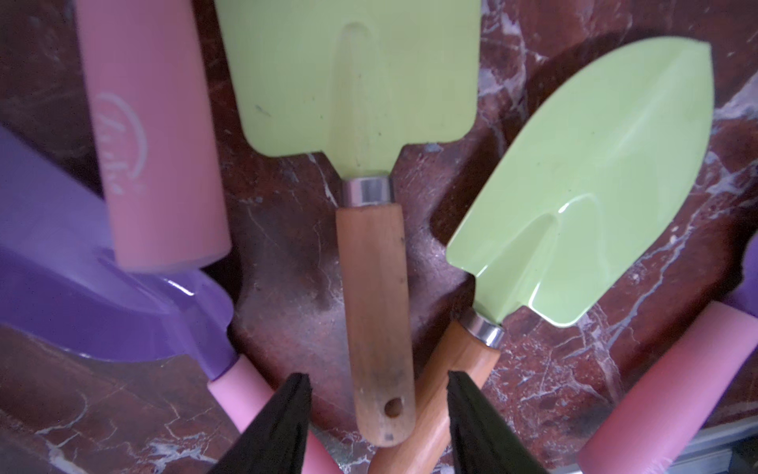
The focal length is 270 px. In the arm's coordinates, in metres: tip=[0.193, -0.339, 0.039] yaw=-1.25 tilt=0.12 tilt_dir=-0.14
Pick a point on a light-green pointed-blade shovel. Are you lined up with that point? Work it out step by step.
Light-green pointed-blade shovel: at (582, 185)
Spot straight below the gripper: (377, 385)
Error right in the picture ~ 0.078 m
Error up in the picture ~ 0.063 m
Picture right, in the arm's axes = (cos(yaw), sin(yaw)) = (cos(-1.25), sin(-1.25)) = (0.315, -0.949)
Picture up, in the arm's axes = (-sin(yaw), cos(yaw)) = (0.949, 0.315)
Move = error right * picture right + error up * picture up = 0.078 * (0.315, -0.949) + 0.063 * (0.949, 0.315) = (0.084, -0.054) m
Target = tip + move = (0.193, -0.339) + (0.084, -0.054) = (0.277, -0.393) m
Length of the move = sqrt(0.084**2 + (-0.054)**2) = 0.100 m
Lined up (within 0.02 m)? 0.100 >= 0.02, so no
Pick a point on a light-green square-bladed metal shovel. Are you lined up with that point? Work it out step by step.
Light-green square-bladed metal shovel: at (360, 82)
Spot straight below the gripper: (377, 385)
Error right in the picture ~ -0.004 m
Error up in the picture ~ 0.094 m
Picture right, in the arm's axes = (cos(yaw), sin(yaw)) = (cos(-1.25), sin(-1.25)) = (0.315, -0.949)
Picture up, in the arm's axes = (-sin(yaw), cos(yaw)) = (0.949, 0.315)
Move = error right * picture right + error up * picture up = -0.004 * (0.315, -0.949) + 0.094 * (0.949, 0.315) = (0.088, 0.033) m
Target = tip + move = (0.193, -0.339) + (0.088, 0.033) = (0.281, -0.306) m
Length of the move = sqrt(0.088**2 + 0.033**2) = 0.094 m
Lined up (within 0.02 m)? 0.094 >= 0.02, so no
